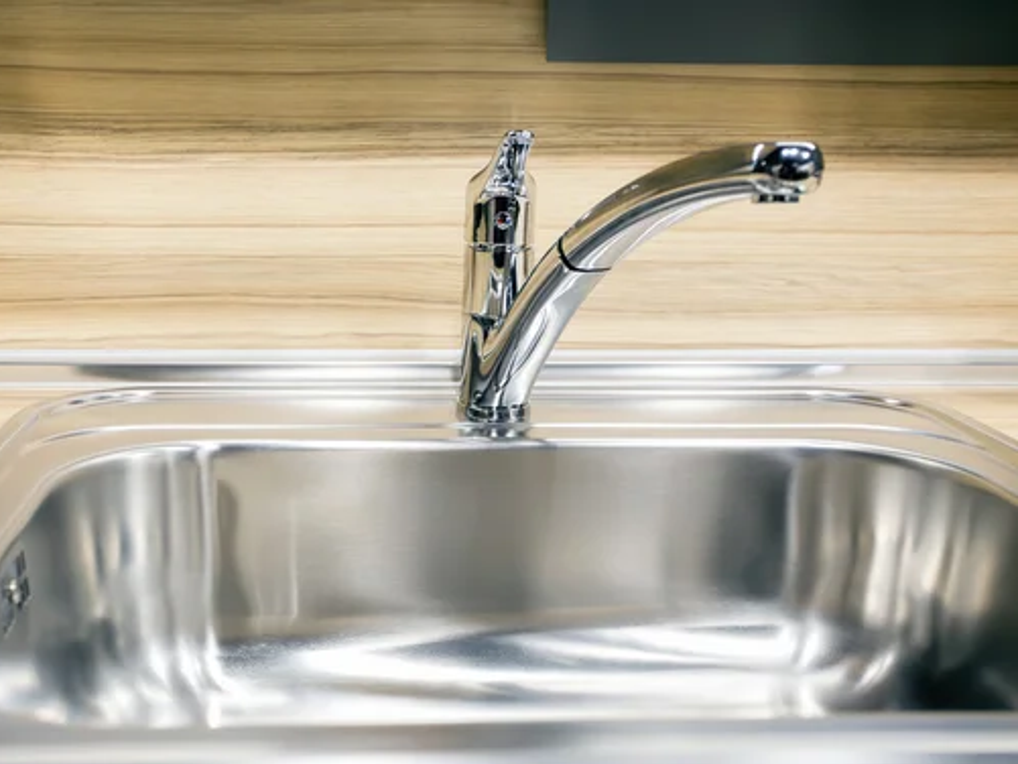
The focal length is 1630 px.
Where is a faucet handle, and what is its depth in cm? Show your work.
Location: (498, 230)
Endpoints: (486, 324), (513, 131)
Size in the image = √((513 − 486)² + (324 − 131)²) = 195 px
True size ≈ 13.2 cm
Distance = focal length × true size / size in the image = 1630 × 13.2 / 195 = 110.3 cm
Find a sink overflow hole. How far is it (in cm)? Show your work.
Location: (13, 590)
Endpoints: (5, 634), (19, 551)
Size in the image = √((19 − 5)² + (634 − 551)²) = 84 px
True size ≈ 5.0 cm
Distance = focal length × true size / size in the image = 1630 × 5.0 / 84 = 97.0 cm
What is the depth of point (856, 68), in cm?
120.5
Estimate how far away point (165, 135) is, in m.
1.192
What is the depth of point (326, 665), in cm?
109.3
